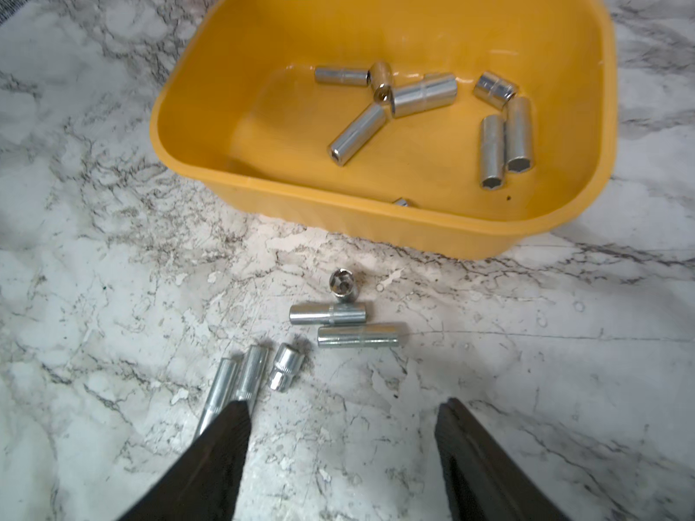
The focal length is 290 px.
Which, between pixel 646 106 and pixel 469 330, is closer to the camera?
pixel 469 330

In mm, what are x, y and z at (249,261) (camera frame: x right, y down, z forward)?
(-70, 0, 207)

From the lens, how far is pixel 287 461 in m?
0.163

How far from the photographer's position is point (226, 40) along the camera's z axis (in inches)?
8.27

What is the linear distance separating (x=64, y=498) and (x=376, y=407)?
0.630 ft

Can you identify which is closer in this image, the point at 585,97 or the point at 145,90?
the point at 585,97

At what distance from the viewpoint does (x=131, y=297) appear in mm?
212

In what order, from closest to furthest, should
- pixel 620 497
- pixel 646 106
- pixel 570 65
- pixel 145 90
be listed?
pixel 620 497 < pixel 570 65 < pixel 646 106 < pixel 145 90

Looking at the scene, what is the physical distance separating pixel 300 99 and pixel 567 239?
0.221 meters

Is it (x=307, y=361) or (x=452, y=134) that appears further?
(x=452, y=134)

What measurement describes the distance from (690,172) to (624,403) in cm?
14.4

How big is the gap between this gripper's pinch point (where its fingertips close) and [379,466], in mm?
82

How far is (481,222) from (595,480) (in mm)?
131

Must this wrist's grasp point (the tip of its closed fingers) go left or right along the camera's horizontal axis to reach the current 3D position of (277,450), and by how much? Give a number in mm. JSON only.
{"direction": "left", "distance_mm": 39}

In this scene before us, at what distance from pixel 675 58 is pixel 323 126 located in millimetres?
264

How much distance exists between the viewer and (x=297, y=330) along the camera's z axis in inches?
7.35

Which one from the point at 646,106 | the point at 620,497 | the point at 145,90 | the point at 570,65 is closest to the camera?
the point at 620,497

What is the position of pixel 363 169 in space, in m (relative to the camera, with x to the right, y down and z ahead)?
(0.012, -0.064, 0.219)

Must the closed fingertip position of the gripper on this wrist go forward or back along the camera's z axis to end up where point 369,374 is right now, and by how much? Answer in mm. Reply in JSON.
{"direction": "forward", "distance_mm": 76}

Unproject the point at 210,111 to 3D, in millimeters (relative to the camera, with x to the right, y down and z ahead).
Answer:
(-100, -101, 209)

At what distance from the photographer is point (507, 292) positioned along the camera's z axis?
17.6 centimetres

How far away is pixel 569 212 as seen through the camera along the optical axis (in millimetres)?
119

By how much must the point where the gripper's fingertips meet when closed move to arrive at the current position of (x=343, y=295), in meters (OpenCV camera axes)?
(-0.002, -0.030, 0.075)

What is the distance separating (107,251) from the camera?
9.02 inches

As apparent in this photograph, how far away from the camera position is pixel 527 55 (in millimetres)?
194

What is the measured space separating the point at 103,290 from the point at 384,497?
0.231m

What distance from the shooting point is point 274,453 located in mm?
165
